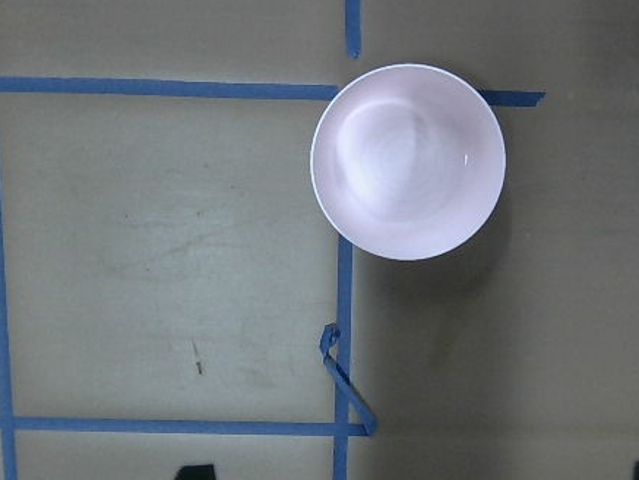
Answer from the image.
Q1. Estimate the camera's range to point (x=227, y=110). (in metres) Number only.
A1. 0.456

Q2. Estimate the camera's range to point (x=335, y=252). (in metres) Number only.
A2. 0.471

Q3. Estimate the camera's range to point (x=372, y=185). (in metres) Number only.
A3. 0.456

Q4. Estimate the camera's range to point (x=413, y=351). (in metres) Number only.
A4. 0.482

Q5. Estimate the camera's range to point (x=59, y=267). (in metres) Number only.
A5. 0.487

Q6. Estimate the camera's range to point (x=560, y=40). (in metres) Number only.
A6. 0.431

